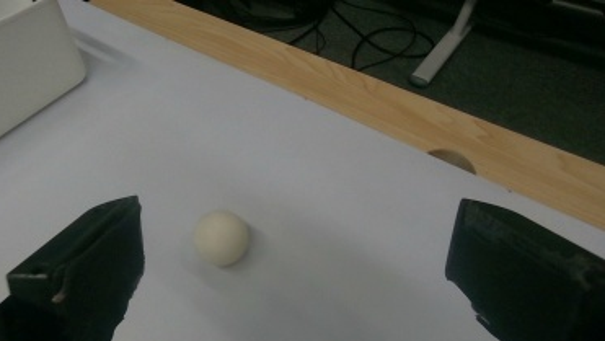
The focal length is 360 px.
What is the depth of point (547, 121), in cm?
123.7
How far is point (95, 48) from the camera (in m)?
0.42
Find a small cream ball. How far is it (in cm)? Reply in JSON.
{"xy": [222, 232], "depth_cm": 24.4}
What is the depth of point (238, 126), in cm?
35.0
